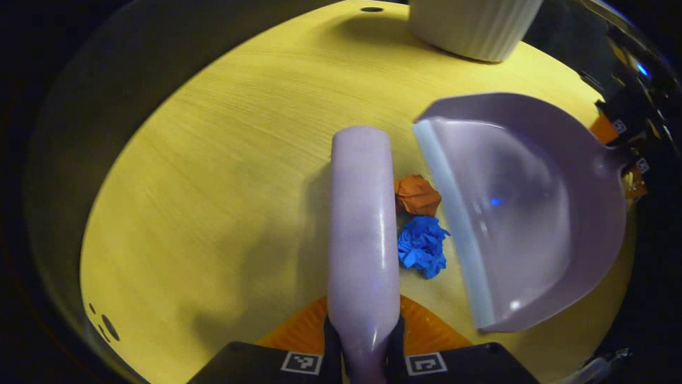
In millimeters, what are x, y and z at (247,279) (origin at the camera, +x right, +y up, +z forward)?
(-73, -75, 152)

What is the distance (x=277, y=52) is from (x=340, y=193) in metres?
0.297

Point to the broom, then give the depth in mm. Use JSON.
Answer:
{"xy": [363, 220], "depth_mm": 117}

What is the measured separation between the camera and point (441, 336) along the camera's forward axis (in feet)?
0.258

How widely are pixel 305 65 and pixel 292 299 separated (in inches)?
11.51

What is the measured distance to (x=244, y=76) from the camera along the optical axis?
0.824 feet

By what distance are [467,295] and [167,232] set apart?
0.269 metres

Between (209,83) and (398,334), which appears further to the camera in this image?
(209,83)

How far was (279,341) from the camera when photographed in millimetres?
81

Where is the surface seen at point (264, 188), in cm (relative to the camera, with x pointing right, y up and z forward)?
(-6.4, 0.3, 18.2)

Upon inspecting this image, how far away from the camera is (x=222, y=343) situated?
129 mm

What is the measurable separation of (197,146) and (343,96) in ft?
0.552

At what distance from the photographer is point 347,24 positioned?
1.004ft

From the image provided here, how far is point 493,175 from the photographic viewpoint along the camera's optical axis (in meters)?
0.169

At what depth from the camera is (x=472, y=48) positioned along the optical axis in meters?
0.219

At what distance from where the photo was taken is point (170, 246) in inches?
6.44

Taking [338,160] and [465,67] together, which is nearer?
[338,160]

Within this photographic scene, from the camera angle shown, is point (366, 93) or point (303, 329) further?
point (366, 93)
